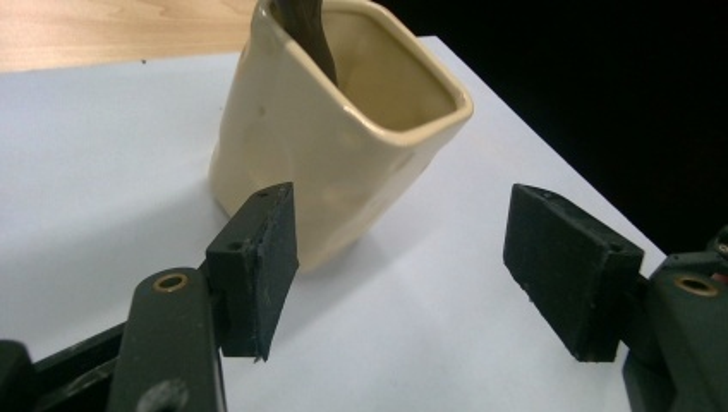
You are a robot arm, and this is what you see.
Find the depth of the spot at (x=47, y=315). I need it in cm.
14.4 centimetres
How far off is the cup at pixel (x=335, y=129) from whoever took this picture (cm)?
12.7 centimetres
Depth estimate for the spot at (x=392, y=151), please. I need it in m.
0.126 metres
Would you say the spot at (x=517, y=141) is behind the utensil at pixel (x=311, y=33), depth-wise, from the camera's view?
Yes
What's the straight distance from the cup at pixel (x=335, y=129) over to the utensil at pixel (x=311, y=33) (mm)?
39 millimetres
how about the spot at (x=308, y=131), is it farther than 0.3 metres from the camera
No
